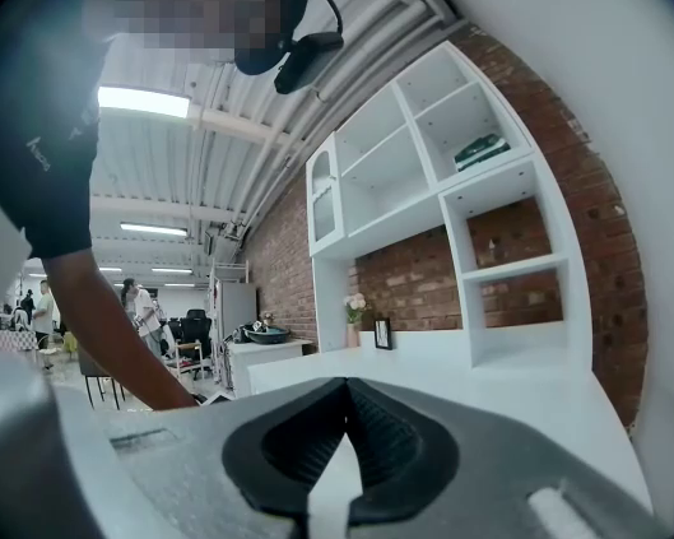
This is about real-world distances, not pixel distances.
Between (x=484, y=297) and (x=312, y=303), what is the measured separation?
4.298 feet

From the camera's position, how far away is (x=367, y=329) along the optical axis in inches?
43.80

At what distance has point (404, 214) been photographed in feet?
2.134

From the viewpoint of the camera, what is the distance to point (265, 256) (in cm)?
280.5

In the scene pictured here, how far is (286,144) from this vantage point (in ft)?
5.603

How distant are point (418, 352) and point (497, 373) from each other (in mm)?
426

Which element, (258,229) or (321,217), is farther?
(258,229)

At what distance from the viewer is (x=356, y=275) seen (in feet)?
4.031

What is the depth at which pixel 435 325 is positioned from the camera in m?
0.793

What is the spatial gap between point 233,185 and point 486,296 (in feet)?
11.012

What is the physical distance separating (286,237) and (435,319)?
1.872 meters

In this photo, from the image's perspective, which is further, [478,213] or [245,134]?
[245,134]

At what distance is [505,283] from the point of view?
57.9 cm

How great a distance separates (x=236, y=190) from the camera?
2.859 meters

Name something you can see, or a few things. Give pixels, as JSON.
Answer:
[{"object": "brick wall", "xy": [581, 196]}]

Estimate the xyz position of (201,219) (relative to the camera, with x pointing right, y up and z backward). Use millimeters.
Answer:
(-2494, 935, -3146)

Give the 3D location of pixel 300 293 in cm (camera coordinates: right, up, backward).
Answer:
(-36.2, -23.5, -185.7)

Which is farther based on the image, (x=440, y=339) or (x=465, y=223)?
(x=440, y=339)
